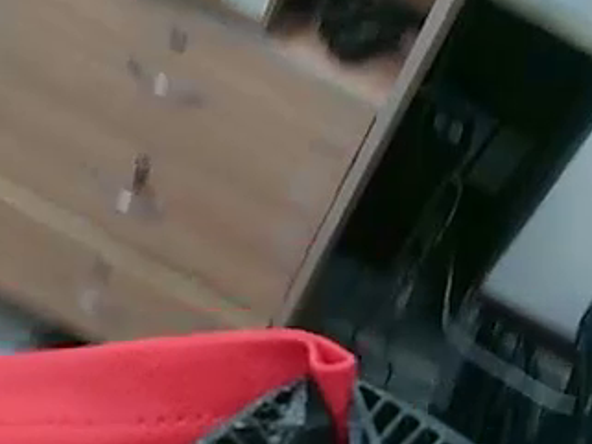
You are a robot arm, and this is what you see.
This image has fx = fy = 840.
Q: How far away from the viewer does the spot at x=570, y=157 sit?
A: 53.9 inches
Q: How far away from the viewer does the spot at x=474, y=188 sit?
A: 57.9 inches
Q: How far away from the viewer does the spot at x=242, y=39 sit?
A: 37.4 inches
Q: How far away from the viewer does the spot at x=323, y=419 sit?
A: 4.8 inches
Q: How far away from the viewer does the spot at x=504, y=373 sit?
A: 54.8 inches
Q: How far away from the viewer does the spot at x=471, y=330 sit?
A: 59.0 inches
